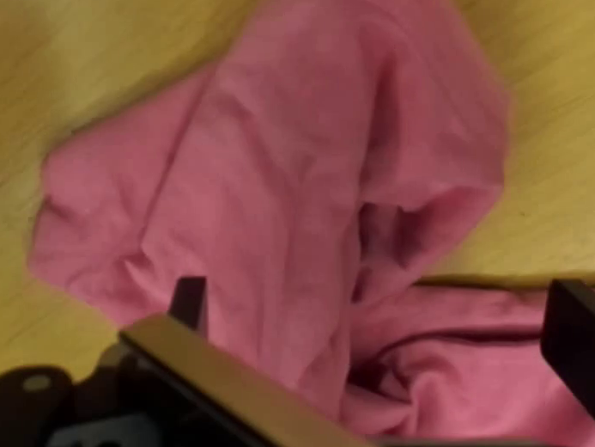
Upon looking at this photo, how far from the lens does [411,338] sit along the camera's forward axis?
257mm

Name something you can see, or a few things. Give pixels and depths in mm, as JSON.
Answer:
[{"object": "pink cloth", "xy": [282, 164], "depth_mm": 205}]

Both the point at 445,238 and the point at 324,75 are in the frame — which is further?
the point at 445,238

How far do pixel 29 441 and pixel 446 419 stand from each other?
214mm

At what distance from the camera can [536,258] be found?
0.232m

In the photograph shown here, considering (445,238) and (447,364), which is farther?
(447,364)

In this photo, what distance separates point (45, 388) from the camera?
0.099 meters

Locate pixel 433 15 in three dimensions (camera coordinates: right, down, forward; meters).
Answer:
(0.040, -0.062, 0.189)

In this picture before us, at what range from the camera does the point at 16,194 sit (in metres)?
0.252

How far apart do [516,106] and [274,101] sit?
7.8 cm

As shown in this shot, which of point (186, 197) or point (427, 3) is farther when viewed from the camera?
point (186, 197)

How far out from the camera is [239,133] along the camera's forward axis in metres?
0.203

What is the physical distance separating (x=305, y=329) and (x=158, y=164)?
79mm

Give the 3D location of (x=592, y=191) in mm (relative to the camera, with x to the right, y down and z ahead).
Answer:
(98, -11, 216)

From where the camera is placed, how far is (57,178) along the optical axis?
236mm

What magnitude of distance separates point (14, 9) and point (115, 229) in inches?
3.41

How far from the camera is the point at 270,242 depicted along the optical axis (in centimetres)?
21.5

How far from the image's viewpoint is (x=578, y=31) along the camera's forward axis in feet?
0.629
